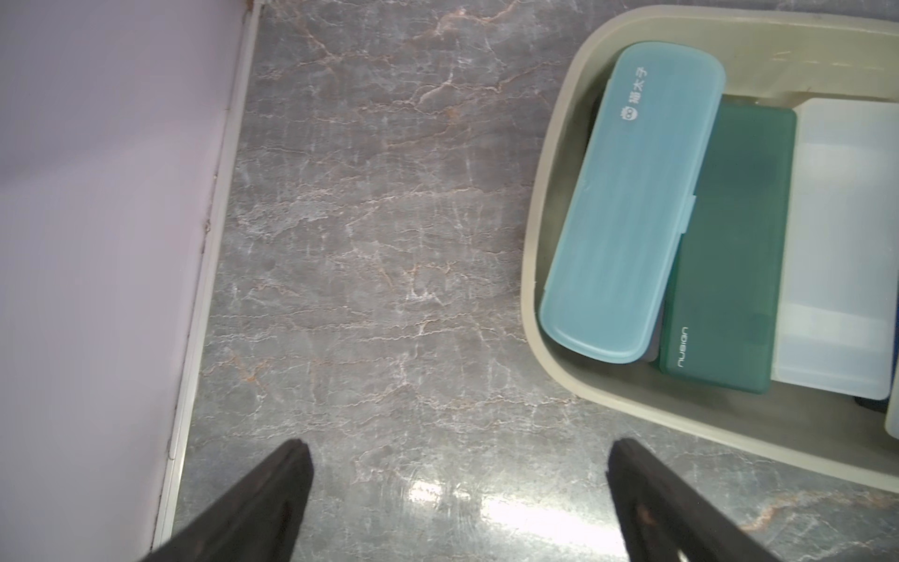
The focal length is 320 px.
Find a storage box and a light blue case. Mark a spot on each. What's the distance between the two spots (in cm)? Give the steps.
Storage box: pixel (791, 57), depth ≈ 22.0 cm
Light blue case: pixel (632, 202), depth ≈ 22.1 cm
Gap in the image plane ≈ 14.6 cm
Depth gap = 22.1 - 22.0 = 0.1 cm
Total distance = √(gap in the image plane² + depth gap²) = √(14.6² + 0.1²) = 14.6 cm
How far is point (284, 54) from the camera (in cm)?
33.0
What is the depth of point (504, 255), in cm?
28.2
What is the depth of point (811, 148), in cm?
22.6
